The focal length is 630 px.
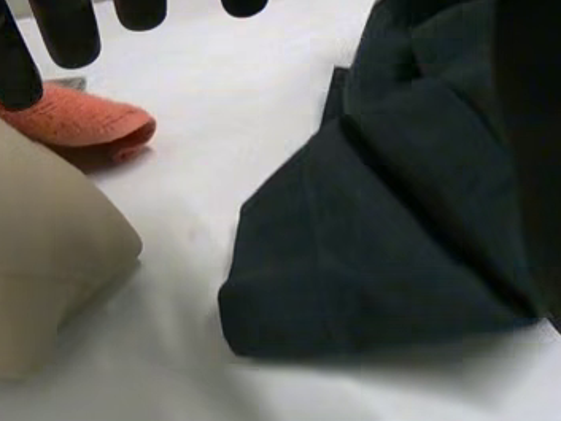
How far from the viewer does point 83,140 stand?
0.297 meters

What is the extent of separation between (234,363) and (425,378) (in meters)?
0.059

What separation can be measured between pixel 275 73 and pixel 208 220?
0.596ft

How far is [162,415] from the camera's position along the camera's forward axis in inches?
7.11

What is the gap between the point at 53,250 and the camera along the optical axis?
206 mm

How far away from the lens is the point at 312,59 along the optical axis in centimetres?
44.0

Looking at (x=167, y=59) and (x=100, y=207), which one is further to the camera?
(x=167, y=59)

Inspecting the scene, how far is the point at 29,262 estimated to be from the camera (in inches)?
7.77

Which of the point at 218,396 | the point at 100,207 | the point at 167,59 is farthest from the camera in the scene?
the point at 167,59

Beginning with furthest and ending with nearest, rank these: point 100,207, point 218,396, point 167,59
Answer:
point 167,59, point 100,207, point 218,396

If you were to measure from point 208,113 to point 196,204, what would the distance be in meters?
0.106

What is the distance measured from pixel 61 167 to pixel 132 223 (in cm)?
4.1

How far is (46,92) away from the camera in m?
0.283

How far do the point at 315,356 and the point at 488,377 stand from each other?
52 mm

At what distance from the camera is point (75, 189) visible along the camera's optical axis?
0.237 meters

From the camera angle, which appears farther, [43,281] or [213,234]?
[213,234]

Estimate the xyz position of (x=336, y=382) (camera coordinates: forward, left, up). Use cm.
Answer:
(18.7, -1.7, -5.2)

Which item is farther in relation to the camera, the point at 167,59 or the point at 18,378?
the point at 167,59

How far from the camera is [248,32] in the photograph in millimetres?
517

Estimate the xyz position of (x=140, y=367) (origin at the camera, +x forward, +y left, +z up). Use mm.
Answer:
(198, 45, -51)

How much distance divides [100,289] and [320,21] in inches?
14.19

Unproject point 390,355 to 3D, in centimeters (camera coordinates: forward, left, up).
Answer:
(19.5, -3.4, -4.6)

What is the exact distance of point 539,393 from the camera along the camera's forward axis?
0.178m
